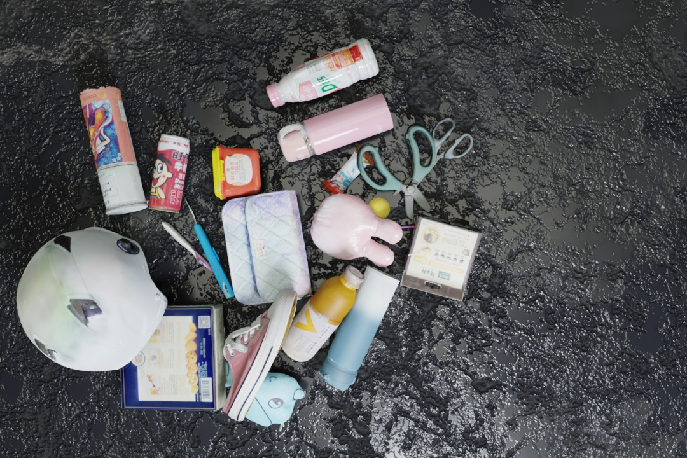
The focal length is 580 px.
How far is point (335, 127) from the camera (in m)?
0.983
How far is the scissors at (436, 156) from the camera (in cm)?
105.1
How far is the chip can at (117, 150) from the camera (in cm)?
102.4
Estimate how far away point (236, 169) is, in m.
0.980
